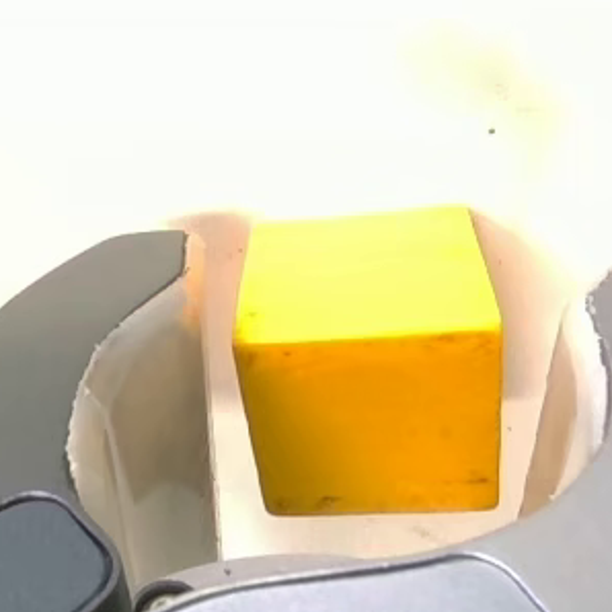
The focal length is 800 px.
depth at the yellow cube seen at (372, 395)	4.6 inches
breadth of the yellow cube seen at (372, 395)	1.5 inches
